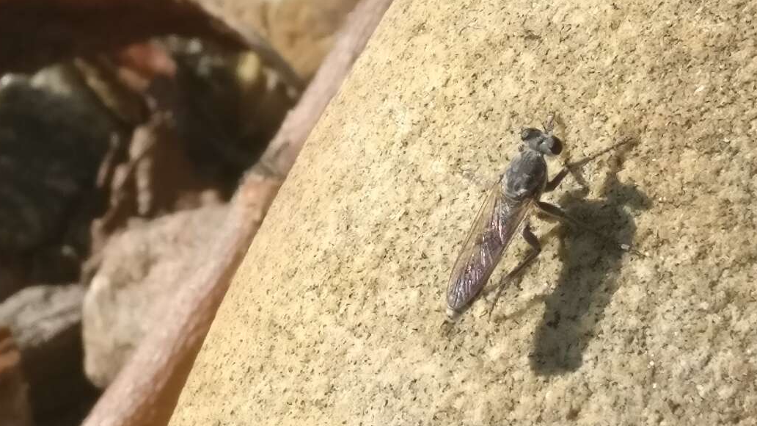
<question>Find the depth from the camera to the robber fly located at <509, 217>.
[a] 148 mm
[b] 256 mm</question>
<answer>a</answer>
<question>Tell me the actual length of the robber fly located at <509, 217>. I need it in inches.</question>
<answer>0.6 in</answer>
